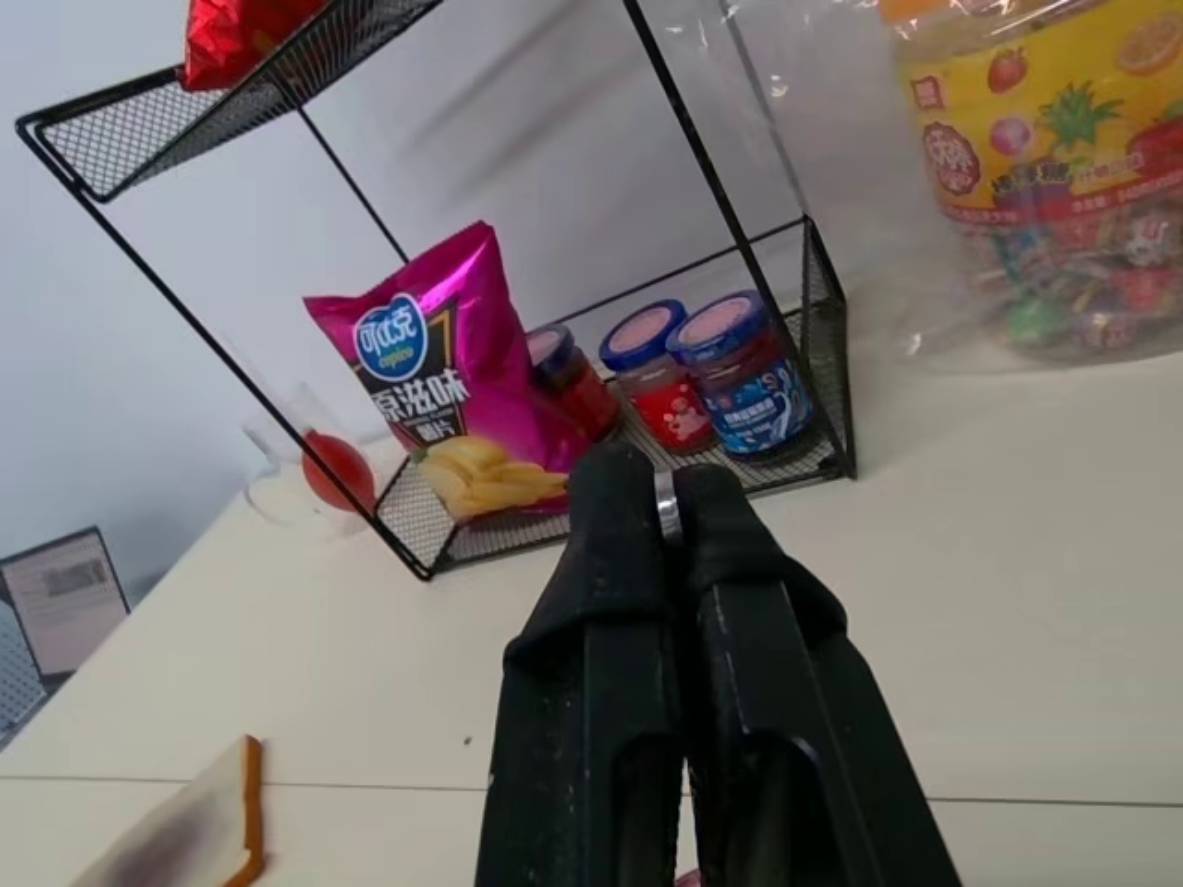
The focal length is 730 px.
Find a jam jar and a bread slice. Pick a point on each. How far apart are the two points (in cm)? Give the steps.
Jam jar: pixel (729, 346), depth ≈ 37.1 cm
Bread slice: pixel (198, 839), depth ≈ 39.5 cm
Difference in the image plane ≈ 39.0 cm
Depth difference = 39.5 - 37.1 = 2.4 cm
Distance = sqrt(difference in the image plane^2 + depth difference^2) = sqrt(39.0^2 + 2.4^2) = 39.1 cm
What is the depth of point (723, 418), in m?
0.392
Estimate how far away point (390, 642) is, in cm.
47.3
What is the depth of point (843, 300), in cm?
50.1
